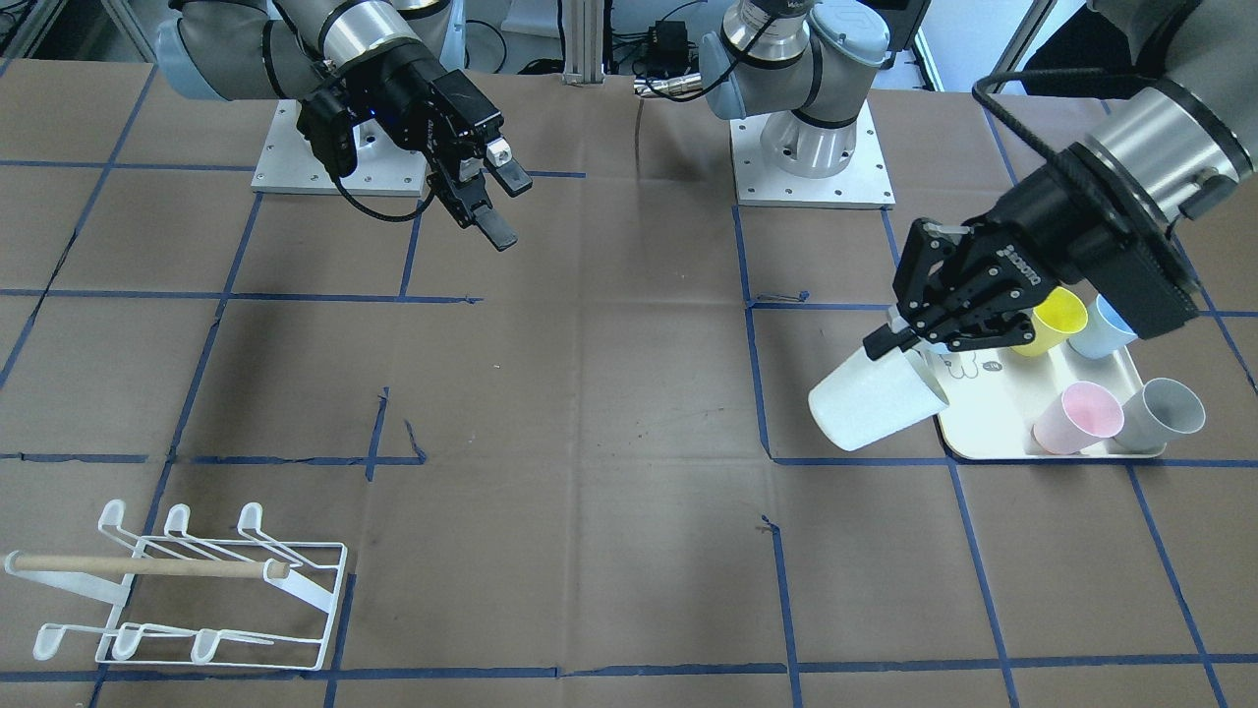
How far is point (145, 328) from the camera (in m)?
0.91
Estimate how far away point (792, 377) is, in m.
0.93
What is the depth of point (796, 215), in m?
1.08
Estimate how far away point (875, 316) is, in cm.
98.5
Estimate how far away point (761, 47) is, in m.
0.88
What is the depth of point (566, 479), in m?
0.84
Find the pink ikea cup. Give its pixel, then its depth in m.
(1085, 414), 0.874 m
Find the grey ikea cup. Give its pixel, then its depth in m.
(1164, 411), 0.881 m
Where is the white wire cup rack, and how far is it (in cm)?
(290, 620), 74.5 cm
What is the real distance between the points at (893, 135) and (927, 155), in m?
0.07
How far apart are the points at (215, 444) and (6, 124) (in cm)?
72.9
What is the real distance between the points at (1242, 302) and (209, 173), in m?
1.59
